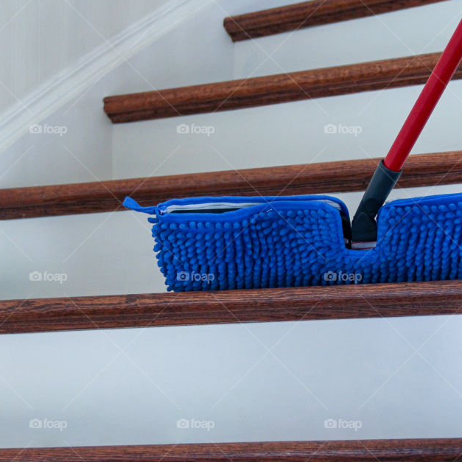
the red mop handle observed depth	102.0 centimetres.
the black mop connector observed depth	103.1 centimetres.
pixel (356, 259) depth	97.9 centimetres.
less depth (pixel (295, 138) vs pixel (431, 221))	Pixel (431, 221).
